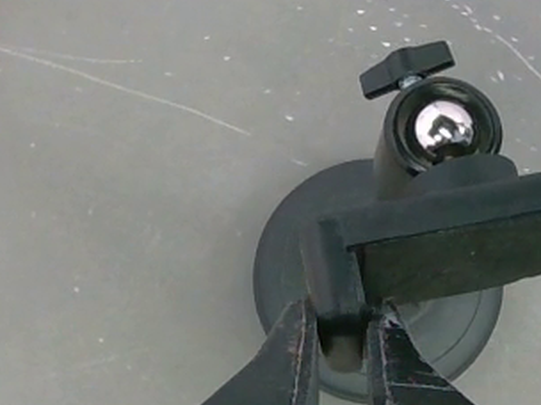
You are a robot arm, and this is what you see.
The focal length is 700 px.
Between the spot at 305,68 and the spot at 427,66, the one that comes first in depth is the spot at 427,66.
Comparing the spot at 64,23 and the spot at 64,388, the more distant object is the spot at 64,23.
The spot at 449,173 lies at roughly 0.145 m from the camera.
